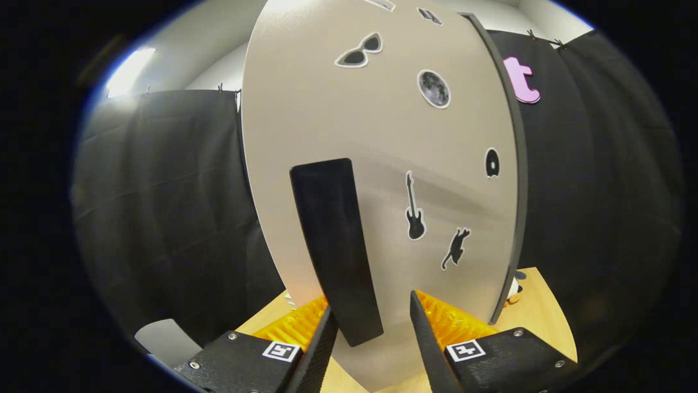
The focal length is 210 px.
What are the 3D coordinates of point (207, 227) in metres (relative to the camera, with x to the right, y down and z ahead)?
(-0.673, 0.154, 0.823)

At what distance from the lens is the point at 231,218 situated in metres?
0.928

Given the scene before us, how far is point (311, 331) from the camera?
0.088 metres

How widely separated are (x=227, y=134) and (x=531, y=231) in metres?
1.525

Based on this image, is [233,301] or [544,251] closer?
[544,251]

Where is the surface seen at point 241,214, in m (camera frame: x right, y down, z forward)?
(-0.544, 0.098, 0.967)

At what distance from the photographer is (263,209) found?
11.1 centimetres

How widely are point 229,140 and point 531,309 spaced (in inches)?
59.51

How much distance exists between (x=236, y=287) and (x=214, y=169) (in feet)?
2.198

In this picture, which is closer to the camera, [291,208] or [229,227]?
[291,208]

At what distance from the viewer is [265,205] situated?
0.366ft

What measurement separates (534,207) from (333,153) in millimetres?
892

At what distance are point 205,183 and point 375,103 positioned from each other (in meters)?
1.001

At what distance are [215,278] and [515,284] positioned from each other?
1.241m

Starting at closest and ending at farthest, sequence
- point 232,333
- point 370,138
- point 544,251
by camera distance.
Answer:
point 232,333
point 370,138
point 544,251

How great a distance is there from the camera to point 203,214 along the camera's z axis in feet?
2.682

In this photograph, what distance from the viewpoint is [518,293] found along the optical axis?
467mm

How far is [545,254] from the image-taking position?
1.909 ft

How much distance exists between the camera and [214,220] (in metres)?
0.860

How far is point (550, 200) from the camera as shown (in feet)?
1.808

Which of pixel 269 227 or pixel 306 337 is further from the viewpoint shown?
pixel 269 227

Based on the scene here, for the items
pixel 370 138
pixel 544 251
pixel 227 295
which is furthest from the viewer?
pixel 227 295

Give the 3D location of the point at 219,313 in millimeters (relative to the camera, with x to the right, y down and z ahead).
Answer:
(-682, 647, 751)
